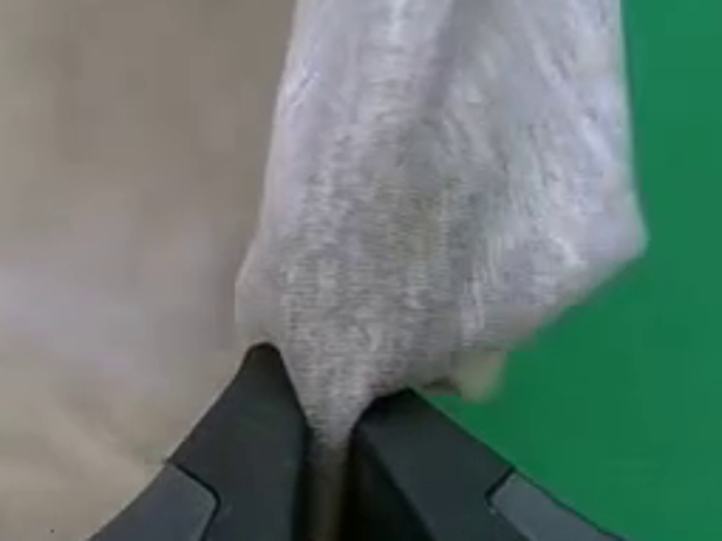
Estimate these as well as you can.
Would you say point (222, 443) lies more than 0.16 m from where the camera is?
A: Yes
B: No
B
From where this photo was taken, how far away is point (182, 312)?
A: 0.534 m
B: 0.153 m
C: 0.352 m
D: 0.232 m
D
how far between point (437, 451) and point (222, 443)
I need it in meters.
0.018 m
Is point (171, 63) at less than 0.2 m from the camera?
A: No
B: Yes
A
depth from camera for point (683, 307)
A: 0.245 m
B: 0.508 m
A
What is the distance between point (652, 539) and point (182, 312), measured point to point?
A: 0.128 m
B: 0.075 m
A
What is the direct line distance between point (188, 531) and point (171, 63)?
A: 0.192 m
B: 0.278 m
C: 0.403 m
A
